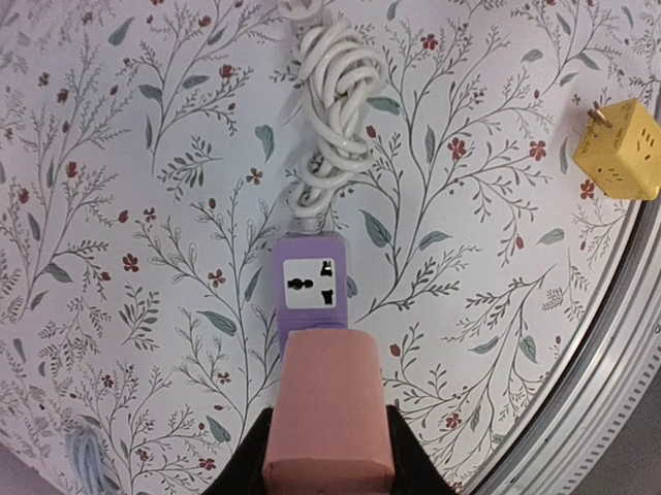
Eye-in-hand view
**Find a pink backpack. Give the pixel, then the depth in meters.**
Not in view

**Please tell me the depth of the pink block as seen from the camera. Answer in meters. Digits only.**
0.070

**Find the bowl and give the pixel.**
Bowl not visible

